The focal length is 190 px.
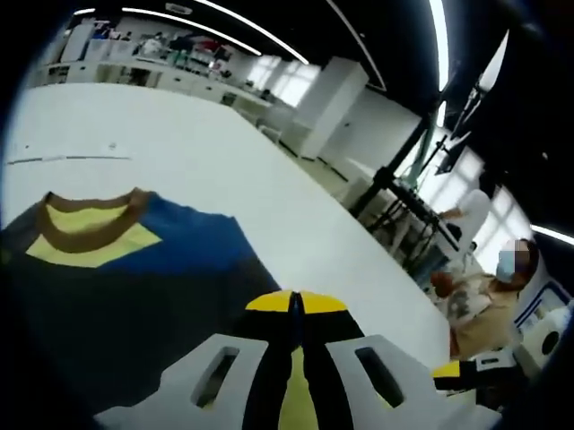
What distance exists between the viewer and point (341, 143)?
4573 mm

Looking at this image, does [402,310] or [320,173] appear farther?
[320,173]

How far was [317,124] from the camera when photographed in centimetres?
383.6

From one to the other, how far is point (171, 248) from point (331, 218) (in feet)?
0.990

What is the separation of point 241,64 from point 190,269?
7207 millimetres

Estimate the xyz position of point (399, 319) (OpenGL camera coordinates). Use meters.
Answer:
(0.161, -0.168, -0.224)

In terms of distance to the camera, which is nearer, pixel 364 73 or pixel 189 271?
pixel 189 271

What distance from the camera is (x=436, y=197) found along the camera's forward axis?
331.8cm

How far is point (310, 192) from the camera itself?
434 millimetres

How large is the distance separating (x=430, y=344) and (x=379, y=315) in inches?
5.73

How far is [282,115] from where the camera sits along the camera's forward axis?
197.0 cm

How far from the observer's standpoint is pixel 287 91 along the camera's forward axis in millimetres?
4813

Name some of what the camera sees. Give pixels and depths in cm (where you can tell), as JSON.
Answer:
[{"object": "brown collar", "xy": [90, 219]}, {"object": "seated person", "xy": [484, 291]}, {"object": "stand", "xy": [395, 193], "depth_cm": 56.6}, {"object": "thin pale strip", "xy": [56, 159]}, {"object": "blue shoulder", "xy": [193, 237], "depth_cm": 15.8}]

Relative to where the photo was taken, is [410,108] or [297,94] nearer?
[410,108]

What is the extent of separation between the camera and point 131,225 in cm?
12.1

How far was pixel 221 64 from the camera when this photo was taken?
3711mm

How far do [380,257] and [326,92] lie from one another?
430.2cm

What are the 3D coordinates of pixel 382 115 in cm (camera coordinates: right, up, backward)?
(215.4, 233.8, -390.9)
